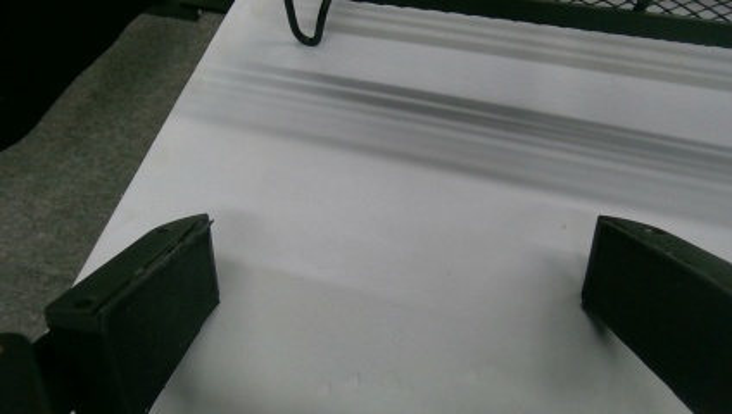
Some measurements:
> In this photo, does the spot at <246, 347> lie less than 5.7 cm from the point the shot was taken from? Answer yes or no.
no
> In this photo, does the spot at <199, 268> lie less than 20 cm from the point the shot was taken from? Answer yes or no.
yes
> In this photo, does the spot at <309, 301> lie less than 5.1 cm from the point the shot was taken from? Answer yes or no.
no
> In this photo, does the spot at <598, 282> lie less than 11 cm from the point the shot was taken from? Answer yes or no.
yes
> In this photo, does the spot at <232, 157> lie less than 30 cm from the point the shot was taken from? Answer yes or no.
yes
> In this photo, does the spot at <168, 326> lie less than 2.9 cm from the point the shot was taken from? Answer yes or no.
no
